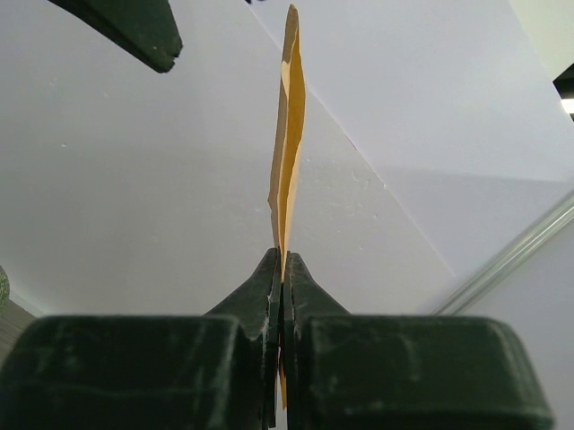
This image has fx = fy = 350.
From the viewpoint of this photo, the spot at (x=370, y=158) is 61.7 cm away.
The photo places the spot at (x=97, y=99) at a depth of 52.1 cm.
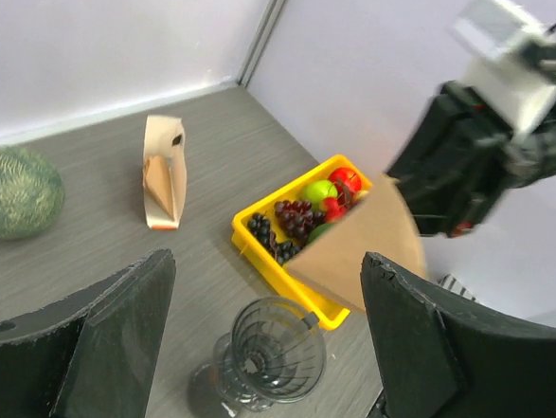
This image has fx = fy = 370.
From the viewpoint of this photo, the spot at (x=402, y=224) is 26.0 cm away.
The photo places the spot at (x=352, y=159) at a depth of 90.8 cm.
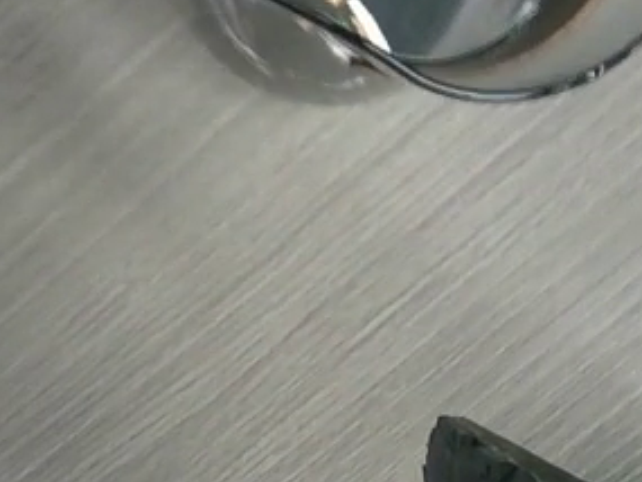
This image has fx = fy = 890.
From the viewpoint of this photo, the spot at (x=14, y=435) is 28.0 cm away.
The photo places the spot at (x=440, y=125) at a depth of 28.6 cm.
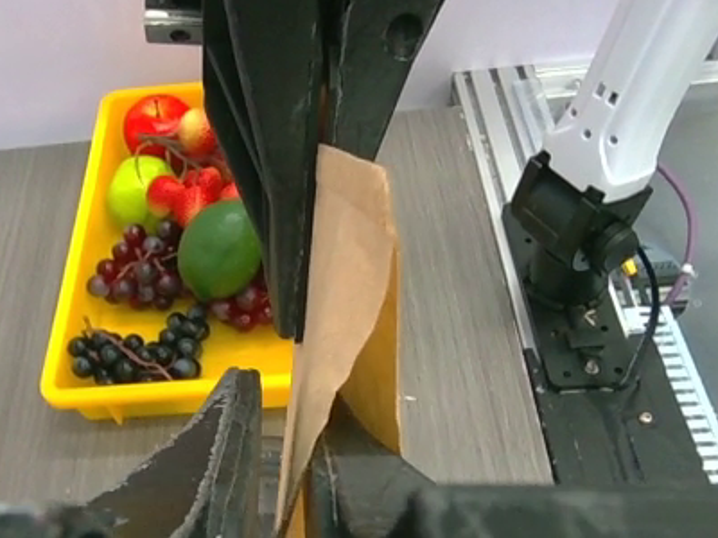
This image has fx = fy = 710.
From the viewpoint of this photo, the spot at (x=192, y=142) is 62.3 cm away.
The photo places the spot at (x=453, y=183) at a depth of 72.2 cm.
